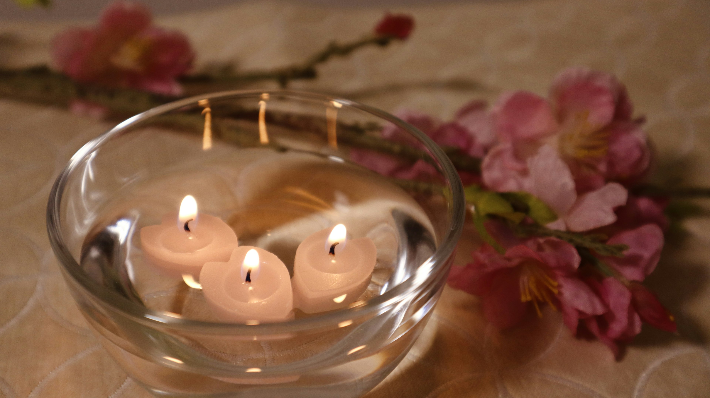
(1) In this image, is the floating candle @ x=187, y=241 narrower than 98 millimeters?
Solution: yes
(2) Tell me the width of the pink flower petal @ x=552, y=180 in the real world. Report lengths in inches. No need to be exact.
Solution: A gripper closing on the pink flower petal @ x=552, y=180 needs an opening of about 1 inch.
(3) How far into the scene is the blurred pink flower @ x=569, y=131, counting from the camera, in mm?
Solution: Seen from the camera, the blurred pink flower @ x=569, y=131 lies at a depth of 361 millimeters.
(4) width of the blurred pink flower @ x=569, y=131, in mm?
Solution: In reality, the blurred pink flower @ x=569, y=131 is 66 millimeters wide.
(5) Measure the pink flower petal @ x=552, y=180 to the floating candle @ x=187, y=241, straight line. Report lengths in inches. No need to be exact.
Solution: The distance from the pink flower petal @ x=552, y=180 to the floating candle @ x=187, y=241 is 6 inches.
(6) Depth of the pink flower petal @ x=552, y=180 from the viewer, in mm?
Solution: In this image, the depth of the pink flower petal @ x=552, y=180 is roughly 324 millimeters.
